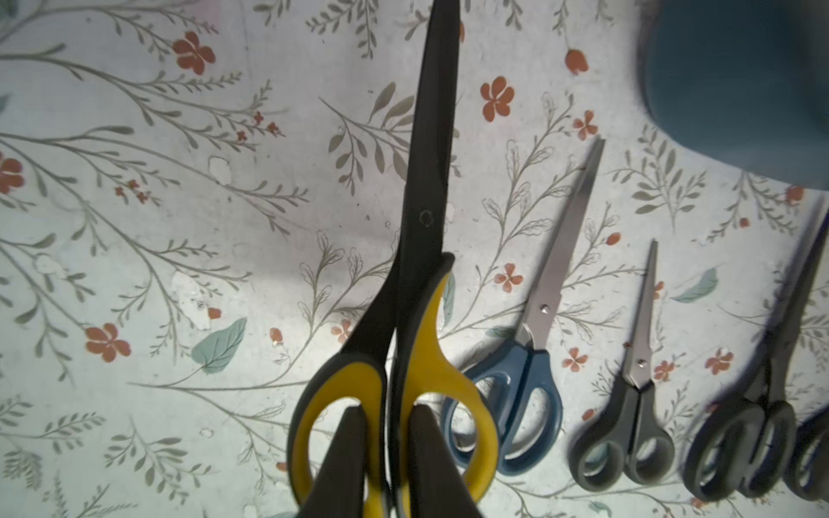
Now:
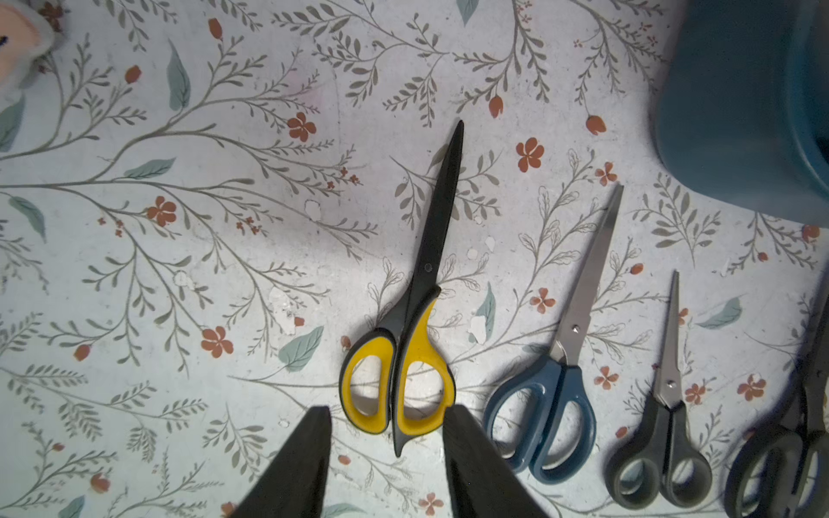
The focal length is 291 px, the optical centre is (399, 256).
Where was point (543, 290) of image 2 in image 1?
[509, 266]
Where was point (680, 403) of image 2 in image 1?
[649, 382]
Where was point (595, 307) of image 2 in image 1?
[566, 284]
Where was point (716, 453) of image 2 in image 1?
[680, 428]
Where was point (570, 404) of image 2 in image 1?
[536, 391]
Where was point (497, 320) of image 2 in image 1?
[457, 301]
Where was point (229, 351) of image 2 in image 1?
[126, 353]
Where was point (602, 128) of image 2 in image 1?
[584, 67]
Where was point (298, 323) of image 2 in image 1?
[213, 315]
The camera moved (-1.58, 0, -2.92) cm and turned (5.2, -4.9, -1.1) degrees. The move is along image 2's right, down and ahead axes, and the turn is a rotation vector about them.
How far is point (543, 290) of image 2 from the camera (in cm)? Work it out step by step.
In image 1: (509, 266)
Lens distortion: small
Without the rotation = (509, 266) rotated by (-5.2, 4.9, 1.1) degrees = (539, 296)
Disparity in y = 296 − 290 = 6 px, too small to triangulate
Estimated depth ≈ 16.1 cm
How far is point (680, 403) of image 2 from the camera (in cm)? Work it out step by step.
In image 1: (649, 382)
Lens distortion: small, but non-square pixels can throw off triangulation
Estimated depth ≈ 16.4 cm
